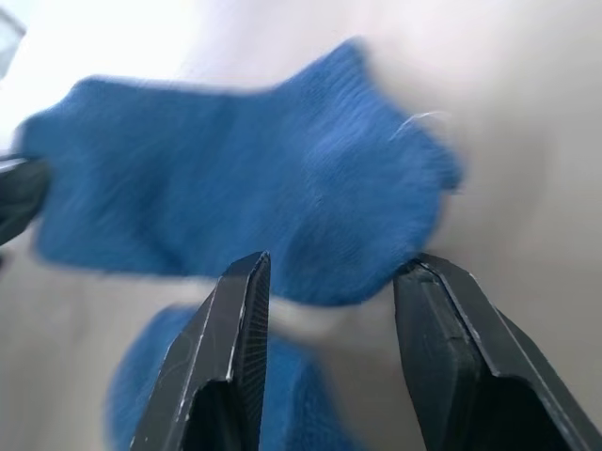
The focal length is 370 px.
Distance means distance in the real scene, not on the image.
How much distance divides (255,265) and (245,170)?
50 mm

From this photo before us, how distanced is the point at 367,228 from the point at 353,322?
0.024 metres

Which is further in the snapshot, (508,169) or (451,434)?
(508,169)

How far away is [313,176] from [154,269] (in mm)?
66

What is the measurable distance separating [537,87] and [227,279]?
3.53 inches

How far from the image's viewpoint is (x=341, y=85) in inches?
4.39

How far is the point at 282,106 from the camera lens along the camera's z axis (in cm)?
12.2

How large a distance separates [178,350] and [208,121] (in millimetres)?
90

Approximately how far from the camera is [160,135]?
0.130 meters

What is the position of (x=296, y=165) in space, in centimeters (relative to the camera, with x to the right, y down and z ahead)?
(0.0, -1.8, 11.0)

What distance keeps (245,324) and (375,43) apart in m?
0.105

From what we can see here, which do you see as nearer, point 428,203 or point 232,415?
point 232,415

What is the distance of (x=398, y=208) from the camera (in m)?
0.087

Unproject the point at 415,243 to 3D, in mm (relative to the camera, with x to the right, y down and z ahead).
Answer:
(27, 4, 83)

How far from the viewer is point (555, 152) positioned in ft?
0.285

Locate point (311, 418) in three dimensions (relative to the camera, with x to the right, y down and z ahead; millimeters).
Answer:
(4, 45, 85)

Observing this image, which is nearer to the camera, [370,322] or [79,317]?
[370,322]

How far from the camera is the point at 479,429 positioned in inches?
2.42

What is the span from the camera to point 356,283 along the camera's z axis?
90mm

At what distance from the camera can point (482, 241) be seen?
0.289ft

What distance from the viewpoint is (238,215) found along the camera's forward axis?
0.387 feet

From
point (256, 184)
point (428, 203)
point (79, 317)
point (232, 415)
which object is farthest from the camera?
point (79, 317)

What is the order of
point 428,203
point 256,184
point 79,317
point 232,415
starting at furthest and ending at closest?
point 79,317
point 256,184
point 428,203
point 232,415
